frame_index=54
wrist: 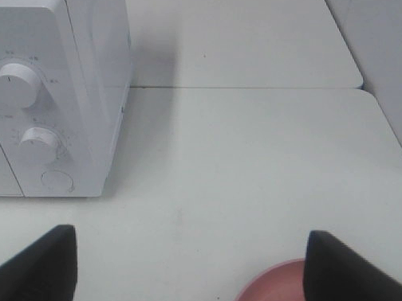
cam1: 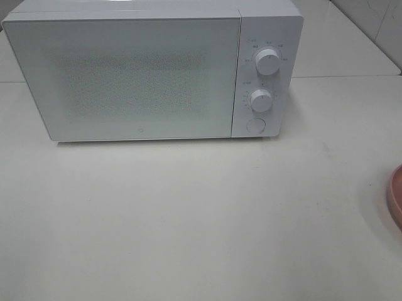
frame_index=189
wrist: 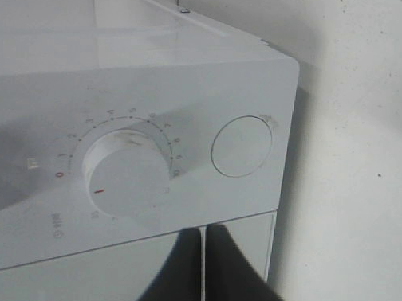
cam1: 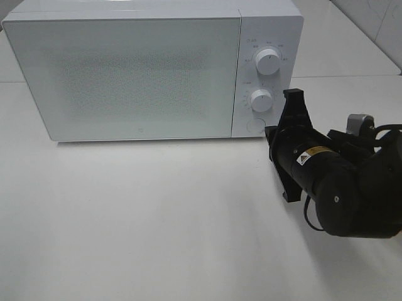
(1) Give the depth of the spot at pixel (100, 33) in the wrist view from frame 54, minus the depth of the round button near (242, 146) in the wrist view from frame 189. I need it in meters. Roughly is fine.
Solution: 0.25
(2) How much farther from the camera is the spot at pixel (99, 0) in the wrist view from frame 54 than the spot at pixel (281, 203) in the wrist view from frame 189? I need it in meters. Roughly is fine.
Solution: 0.19
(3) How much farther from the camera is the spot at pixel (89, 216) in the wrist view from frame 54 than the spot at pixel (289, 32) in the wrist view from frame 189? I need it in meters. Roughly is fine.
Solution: 0.23
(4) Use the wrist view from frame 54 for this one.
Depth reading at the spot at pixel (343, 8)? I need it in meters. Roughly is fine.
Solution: 0.76
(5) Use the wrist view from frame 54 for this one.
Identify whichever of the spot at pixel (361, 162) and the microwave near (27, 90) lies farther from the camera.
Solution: spot at pixel (361, 162)
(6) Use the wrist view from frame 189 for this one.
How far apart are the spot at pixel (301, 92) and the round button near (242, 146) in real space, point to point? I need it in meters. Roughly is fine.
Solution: 0.06
